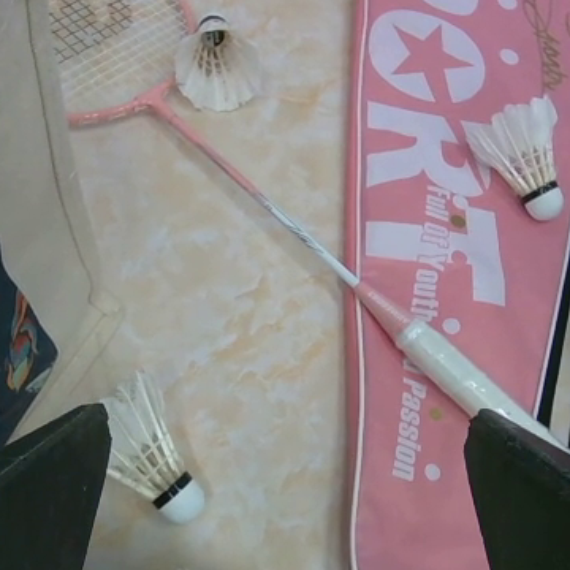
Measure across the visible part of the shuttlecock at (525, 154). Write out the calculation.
Real size ≈ 8.7 cm
Opposite edges: (503, 109), (556, 215)
Size in the image = √((556 − 503)² + (215 − 109)²) = 119 px
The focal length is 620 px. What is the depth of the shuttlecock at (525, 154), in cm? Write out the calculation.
Depth = focal length × real size ÷ size in the image = 620 × 8.7 ÷ 119 = 45.3 cm
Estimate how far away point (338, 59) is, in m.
0.52
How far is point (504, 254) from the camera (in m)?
0.45
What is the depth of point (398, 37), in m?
0.52
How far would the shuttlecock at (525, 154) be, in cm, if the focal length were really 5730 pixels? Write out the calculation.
Depth = focal length × real size ÷ size in the image = 5730 × 8.7 ÷ 119 = 418.9 cm
